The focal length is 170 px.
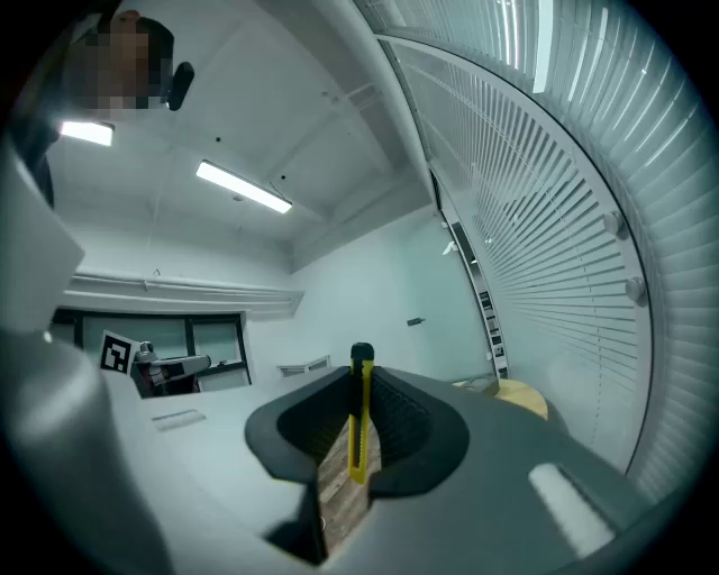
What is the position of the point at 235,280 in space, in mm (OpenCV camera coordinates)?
(-2128, -73, 2488)

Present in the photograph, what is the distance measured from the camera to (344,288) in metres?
2.740

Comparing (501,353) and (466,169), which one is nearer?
(466,169)

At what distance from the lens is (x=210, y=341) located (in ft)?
7.065

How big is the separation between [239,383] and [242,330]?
3.026ft

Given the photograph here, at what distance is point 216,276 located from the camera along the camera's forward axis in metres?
2.220

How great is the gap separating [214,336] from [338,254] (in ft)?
8.384

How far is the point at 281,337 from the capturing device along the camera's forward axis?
9.822 feet

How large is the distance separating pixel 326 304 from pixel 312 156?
7.619 feet

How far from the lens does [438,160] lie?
1041 millimetres

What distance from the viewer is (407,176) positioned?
7.921ft

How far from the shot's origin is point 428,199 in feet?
7.277

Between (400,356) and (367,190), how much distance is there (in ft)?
8.935

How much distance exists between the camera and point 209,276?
213.0 centimetres

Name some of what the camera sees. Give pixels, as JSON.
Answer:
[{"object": "yellow utility knife", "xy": [357, 422]}]

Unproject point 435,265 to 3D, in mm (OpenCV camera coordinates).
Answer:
(945, -241, 2050)

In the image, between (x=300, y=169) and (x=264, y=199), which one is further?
(x=300, y=169)
